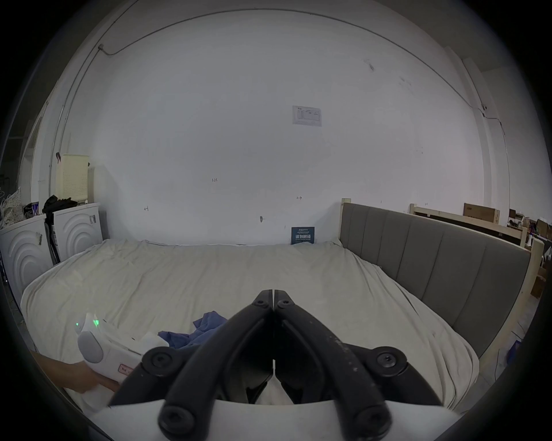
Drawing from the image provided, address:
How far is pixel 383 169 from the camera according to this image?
3.877ft

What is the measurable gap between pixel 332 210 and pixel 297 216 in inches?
11.11

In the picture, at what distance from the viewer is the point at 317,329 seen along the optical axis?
0.062 meters

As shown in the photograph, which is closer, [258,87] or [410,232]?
[410,232]

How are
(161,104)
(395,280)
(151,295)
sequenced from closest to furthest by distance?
(151,295) < (395,280) < (161,104)

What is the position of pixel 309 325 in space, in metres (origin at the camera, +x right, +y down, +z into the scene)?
(0.015, 0.049, 0.066)

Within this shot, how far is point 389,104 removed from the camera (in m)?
1.064

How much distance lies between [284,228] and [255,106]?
956 mm

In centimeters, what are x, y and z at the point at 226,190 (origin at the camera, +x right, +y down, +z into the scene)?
(-35.5, -21.9, 112.1)

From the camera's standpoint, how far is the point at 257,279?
26.10 inches

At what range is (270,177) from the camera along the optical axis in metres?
1.132

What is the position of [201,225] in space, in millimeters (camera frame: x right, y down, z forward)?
(-566, 34, 1145)

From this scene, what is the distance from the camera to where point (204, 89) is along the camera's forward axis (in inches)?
37.37

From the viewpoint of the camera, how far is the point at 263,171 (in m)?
1.121

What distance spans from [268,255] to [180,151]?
101.0cm

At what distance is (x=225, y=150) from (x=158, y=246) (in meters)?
0.852

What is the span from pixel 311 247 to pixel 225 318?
75.7cm

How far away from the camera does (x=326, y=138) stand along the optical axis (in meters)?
1.107

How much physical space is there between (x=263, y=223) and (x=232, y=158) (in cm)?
52.6

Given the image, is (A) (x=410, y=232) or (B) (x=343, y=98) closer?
(A) (x=410, y=232)

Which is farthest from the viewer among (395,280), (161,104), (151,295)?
(161,104)

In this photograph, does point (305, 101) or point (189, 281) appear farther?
point (305, 101)

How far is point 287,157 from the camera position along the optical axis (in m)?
1.115
